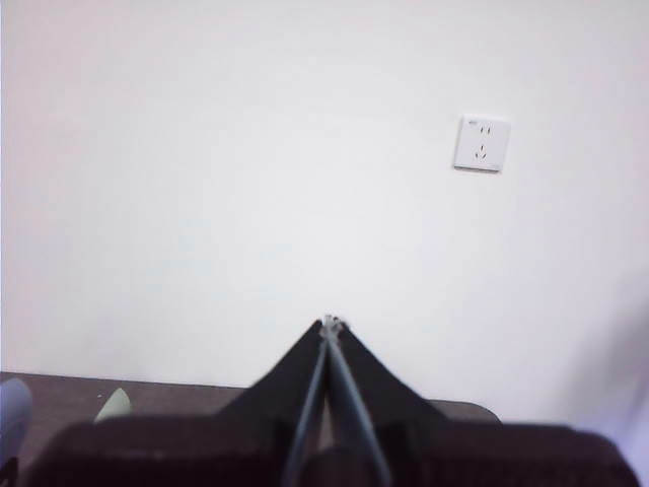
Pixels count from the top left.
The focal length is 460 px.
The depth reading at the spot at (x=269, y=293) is 87 centimeters.
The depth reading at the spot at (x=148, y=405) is 82 centimeters.
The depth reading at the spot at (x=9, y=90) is 78 centimeters.
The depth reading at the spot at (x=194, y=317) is 89 centimeters.
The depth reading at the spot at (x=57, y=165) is 81 centimeters.
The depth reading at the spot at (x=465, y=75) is 80 centimeters.
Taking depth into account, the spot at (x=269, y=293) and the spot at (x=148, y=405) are 29 centimeters apart.
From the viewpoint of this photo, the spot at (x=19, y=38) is 76 centimeters away.
